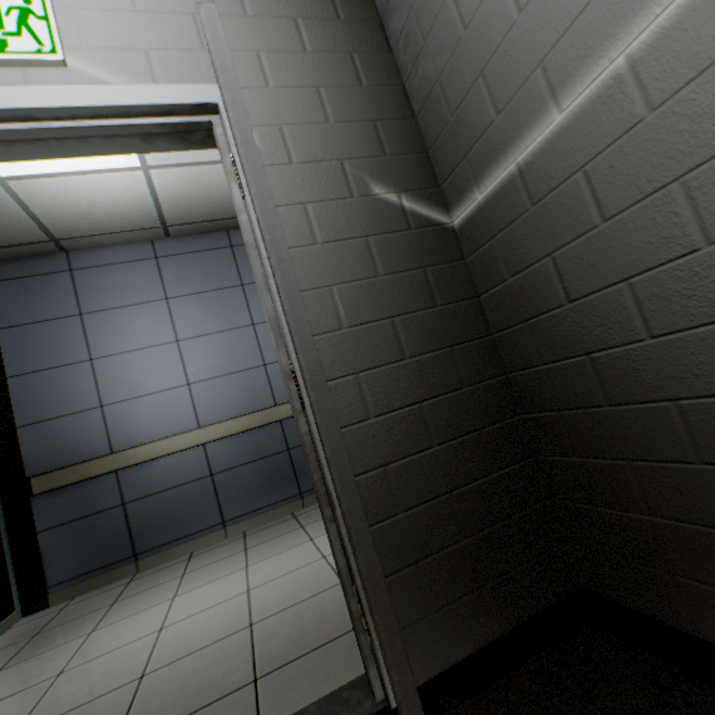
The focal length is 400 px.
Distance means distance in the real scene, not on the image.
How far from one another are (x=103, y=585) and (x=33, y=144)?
12.7 ft

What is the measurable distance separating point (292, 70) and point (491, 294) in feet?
3.94

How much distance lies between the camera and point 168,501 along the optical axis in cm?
406

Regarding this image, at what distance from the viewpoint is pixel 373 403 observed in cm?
143

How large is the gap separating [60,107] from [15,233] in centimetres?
326

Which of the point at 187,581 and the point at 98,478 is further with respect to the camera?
the point at 98,478

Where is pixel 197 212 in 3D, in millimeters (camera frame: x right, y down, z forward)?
(-1674, -1524, 4211)

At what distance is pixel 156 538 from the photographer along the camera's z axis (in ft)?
13.0

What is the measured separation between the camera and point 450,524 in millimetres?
1422

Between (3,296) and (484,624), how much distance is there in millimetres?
4933

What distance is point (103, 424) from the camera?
4025mm

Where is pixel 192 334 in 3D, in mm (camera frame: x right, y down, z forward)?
(-1798, -258, 4418)

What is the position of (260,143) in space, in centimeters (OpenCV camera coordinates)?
(-36, -80, 150)

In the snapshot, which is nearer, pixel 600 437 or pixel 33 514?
pixel 600 437

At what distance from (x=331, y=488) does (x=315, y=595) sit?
4.00 feet

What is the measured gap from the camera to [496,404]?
1566 mm

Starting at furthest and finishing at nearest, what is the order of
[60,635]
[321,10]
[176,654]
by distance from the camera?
[60,635] > [176,654] > [321,10]

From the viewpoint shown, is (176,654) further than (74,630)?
No

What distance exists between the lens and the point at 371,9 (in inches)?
70.1

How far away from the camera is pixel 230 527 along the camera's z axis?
414cm

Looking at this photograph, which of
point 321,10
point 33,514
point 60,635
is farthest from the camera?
point 33,514

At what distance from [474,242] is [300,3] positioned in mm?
1268

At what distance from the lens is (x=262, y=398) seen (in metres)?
4.49
